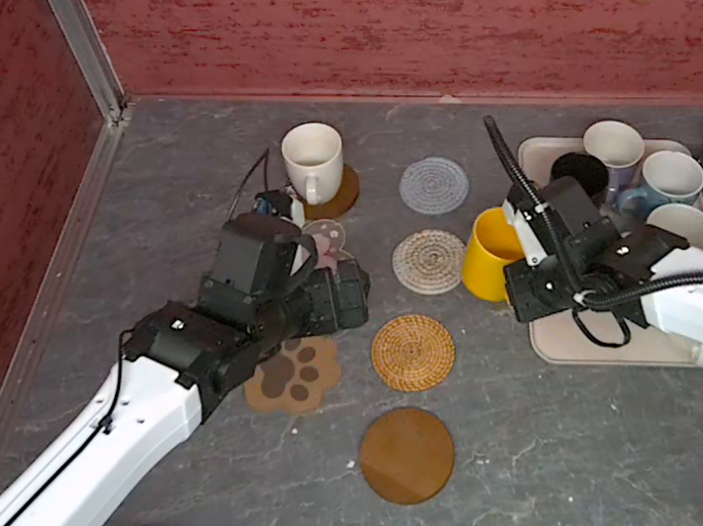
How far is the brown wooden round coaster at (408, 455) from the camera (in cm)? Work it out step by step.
Physical size ≈ 10.6 cm
Edges: (408, 407), (408, 503)
Size in pixels = 503 - 407 = 96 px
Focal length ≈ 740 px
Depth = focal length * physical size / size in pixels = 740 * 10.6 / 96 = 81.7 cm
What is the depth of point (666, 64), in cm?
120.5
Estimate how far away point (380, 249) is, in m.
1.055
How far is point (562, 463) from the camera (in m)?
0.869
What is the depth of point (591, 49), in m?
1.184
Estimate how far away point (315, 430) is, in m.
0.896
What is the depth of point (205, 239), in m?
1.070
